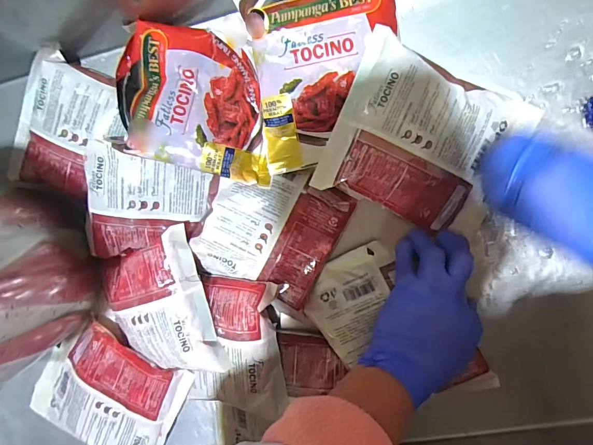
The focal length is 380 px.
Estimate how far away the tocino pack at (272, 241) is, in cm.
37.4
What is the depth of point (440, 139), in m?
0.336
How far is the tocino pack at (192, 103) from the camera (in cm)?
35.7
